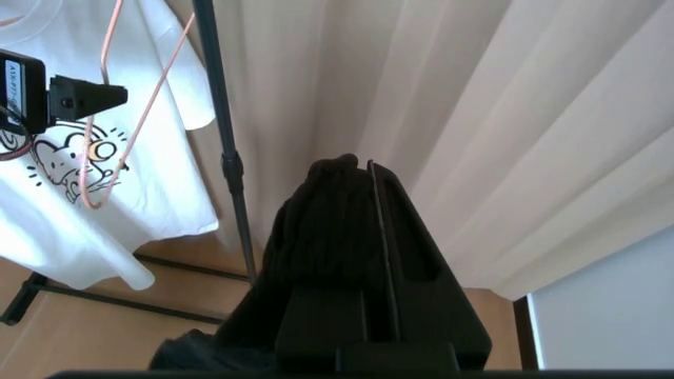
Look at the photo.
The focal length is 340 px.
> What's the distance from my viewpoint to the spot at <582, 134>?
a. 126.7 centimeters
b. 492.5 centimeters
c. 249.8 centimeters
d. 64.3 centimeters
d. 64.3 centimeters
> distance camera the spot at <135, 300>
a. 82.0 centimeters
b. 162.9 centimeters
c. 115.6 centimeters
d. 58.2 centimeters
c. 115.6 centimeters
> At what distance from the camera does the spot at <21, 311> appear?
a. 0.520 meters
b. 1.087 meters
b. 1.087 meters
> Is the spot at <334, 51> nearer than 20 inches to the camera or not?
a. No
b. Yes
a. No
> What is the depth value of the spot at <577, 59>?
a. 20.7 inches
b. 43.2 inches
a. 20.7 inches
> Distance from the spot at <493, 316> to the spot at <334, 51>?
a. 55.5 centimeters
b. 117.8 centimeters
b. 117.8 centimeters
